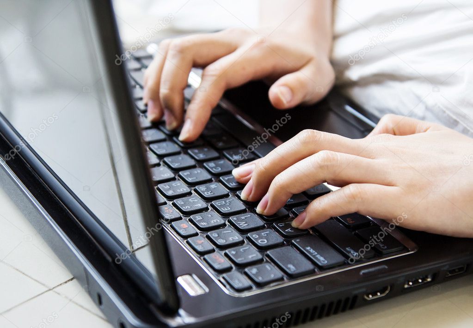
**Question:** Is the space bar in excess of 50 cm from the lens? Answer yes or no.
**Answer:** yes

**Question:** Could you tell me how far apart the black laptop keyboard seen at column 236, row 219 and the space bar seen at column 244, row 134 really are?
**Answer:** 12.6 cm

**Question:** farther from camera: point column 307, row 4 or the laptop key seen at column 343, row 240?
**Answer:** point column 307, row 4

